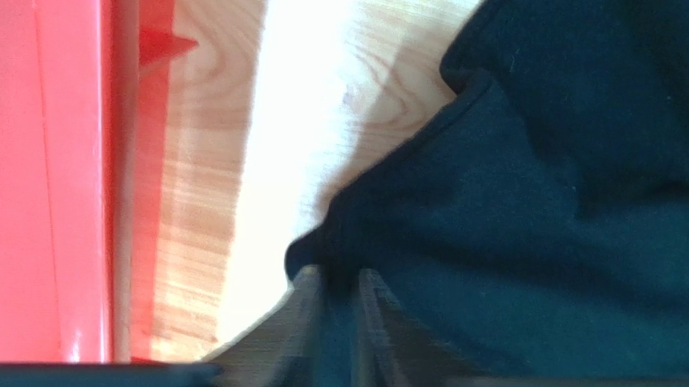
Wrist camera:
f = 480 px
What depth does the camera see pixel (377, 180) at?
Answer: 16.3 centimetres.
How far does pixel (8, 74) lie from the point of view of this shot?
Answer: 16.9 centimetres.
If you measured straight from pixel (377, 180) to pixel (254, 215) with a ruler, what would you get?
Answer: 5.5 centimetres.
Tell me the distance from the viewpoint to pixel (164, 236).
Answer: 19.8 centimetres.
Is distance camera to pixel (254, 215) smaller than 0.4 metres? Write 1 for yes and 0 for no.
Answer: 1
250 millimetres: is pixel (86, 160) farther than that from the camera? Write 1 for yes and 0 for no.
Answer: 0
